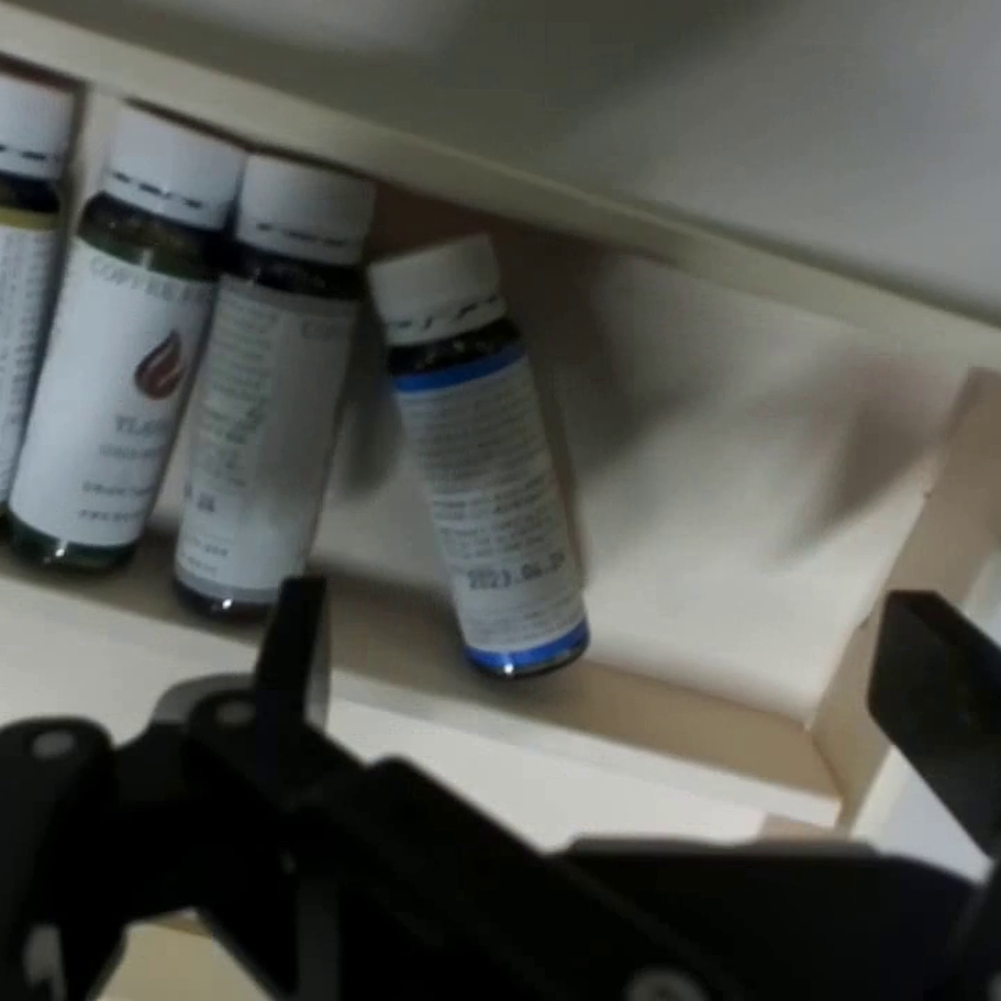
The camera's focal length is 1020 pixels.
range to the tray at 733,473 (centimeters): 19
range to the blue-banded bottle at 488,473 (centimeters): 17
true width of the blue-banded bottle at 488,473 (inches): 1
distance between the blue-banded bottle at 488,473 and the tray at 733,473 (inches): 2
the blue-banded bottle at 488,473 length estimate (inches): 3
